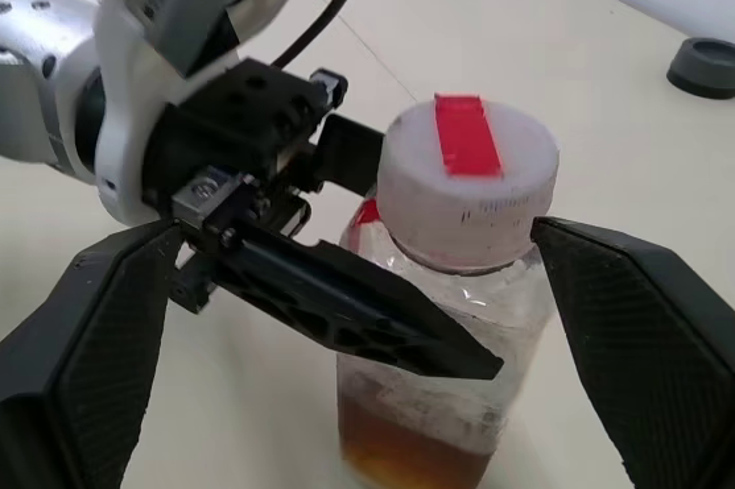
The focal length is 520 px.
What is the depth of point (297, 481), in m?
0.22
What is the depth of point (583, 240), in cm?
8.5
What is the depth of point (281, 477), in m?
0.22
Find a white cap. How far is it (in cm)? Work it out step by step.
Location: (454, 222)
Opposite edges: (378, 185), (553, 185)
Size in the image = 553 − 378 = 175 px
True size ≈ 3.8 cm
Depth = focal length × true size / size in the image = 520 × 3.8 / 175 = 11.3 cm
